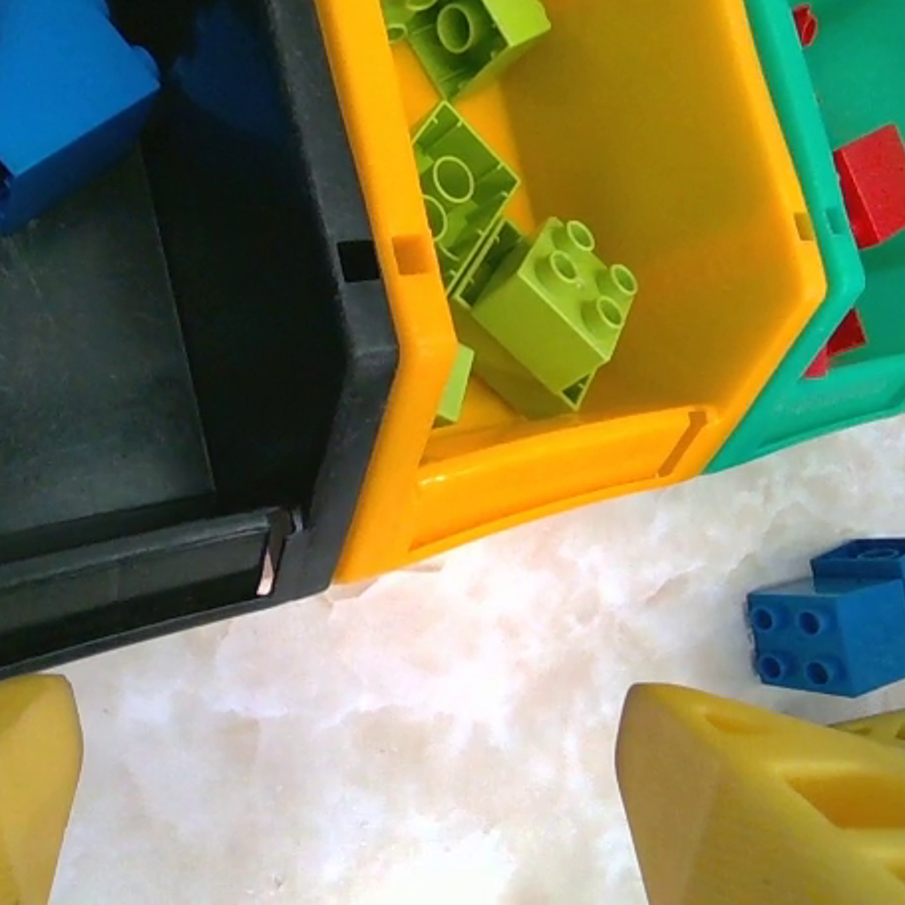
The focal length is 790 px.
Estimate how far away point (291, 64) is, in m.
0.126
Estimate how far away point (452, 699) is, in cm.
21.3
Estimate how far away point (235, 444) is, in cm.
17.3
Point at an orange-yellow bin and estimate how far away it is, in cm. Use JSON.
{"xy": [715, 211], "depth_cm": 19.5}
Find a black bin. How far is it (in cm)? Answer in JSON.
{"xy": [319, 349], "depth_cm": 13.2}
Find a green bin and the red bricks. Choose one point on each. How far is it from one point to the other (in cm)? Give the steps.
Green bin: at (894, 32), depth ≈ 25.9 cm
Red bricks: at (878, 178), depth ≈ 24.2 cm
Difference across the image ≈ 5.7 cm
Depth difference = 25.9 − 24.2 = 1.7 cm
Distance = √(difference across the image² + depth difference²) = √(5.7² + 1.7²) = 5.9 cm
